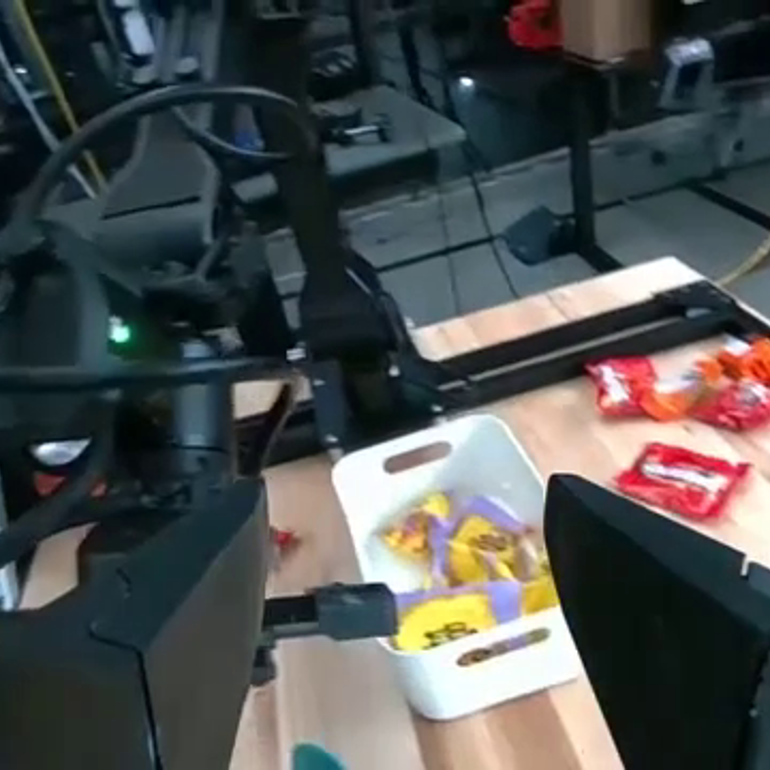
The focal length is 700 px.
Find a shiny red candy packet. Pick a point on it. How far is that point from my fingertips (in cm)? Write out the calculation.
Where the fingertips would meet: at (418, 503), depth ≈ 10.9 cm
Shiny red candy packet: at (749, 403), depth ≈ 57.8 cm
Ahead = object depth - fingertip depth = 57.8 - 10.9 = 46.9 cm
Right of the fingertips ≈ 32.3 cm
Down from the fingertips ≈ -0.3 cm
Distance = √(ahead² + right² + down²) = √(46.9² + 32.3² + (-0.3)²) = 56.9 cm
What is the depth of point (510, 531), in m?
0.512
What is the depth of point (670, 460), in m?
0.564
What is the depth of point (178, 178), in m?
0.326
